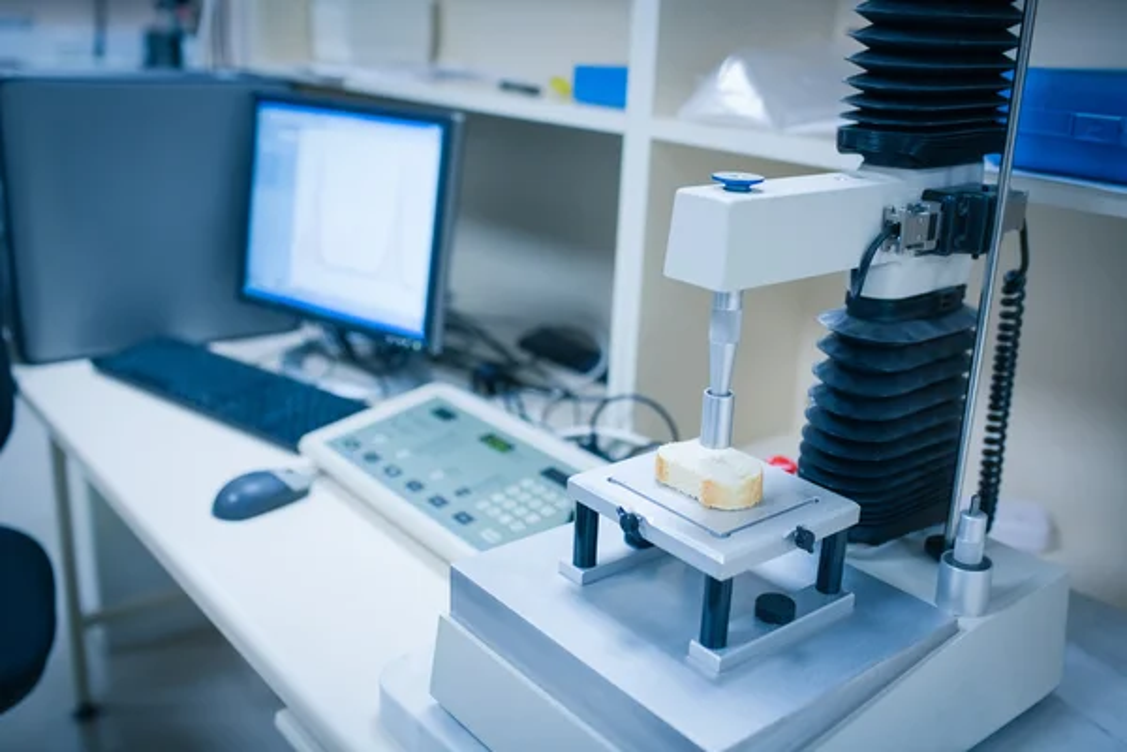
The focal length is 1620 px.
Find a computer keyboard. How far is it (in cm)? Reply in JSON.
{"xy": [228, 390], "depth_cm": 210.1}
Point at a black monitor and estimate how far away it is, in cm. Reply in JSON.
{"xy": [352, 215], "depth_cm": 216.5}
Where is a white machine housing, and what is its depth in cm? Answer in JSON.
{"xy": [808, 230], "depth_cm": 134.2}
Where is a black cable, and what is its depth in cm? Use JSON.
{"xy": [1002, 378], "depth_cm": 161.5}
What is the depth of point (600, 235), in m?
2.410
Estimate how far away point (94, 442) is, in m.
1.953
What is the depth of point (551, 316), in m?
2.523
